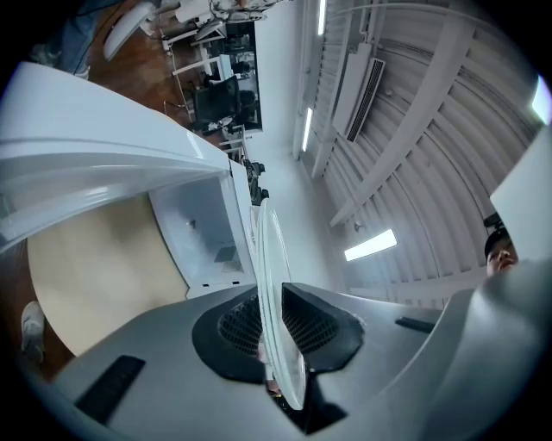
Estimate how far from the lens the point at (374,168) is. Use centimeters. 158.4
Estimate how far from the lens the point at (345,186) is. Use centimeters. 285.0
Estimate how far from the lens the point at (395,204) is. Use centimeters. 159.4
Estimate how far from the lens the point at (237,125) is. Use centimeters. 349.3
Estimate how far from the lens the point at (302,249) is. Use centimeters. 310.3
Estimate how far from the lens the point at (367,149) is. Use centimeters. 189.4
